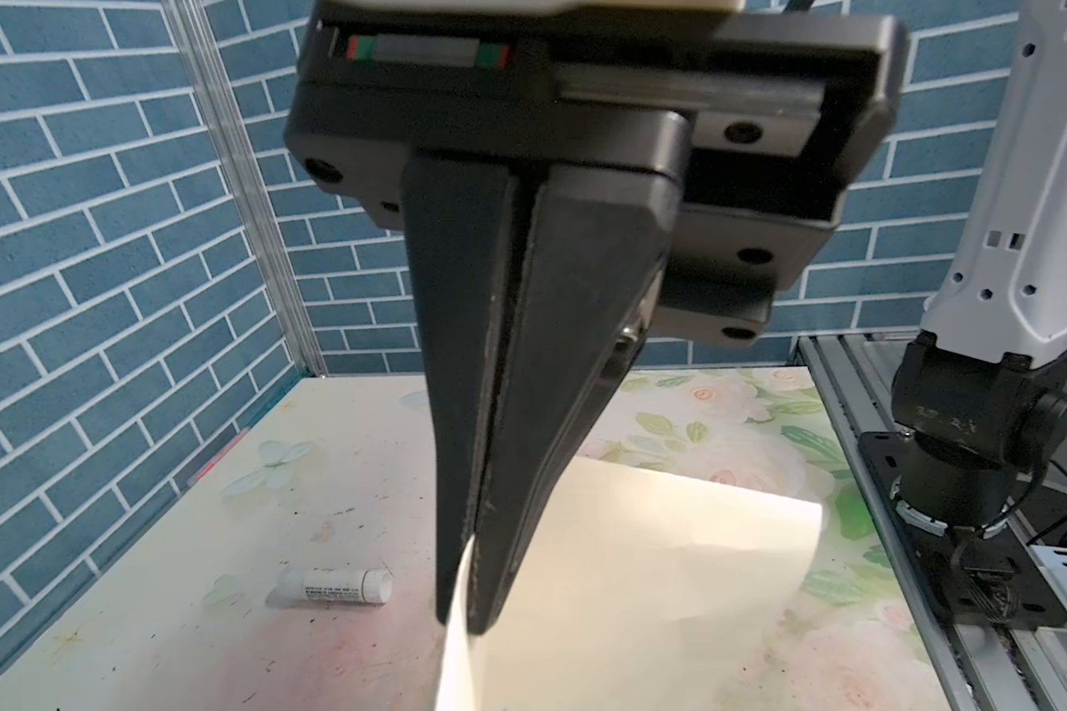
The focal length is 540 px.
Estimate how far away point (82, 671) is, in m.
0.457
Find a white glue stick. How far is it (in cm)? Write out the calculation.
Pixel: (310, 583)
Endpoints: (278, 585), (392, 586)
Apparent size = sqrt((392 - 278)**2 + (586 - 585)**2) = 114 px
Actual size ~ 10.3 cm
Distance = focal length * actual size / apparent size = 540 * 10.3 / 114 = 48.8 cm
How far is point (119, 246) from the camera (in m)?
0.598
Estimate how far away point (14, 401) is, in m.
0.504
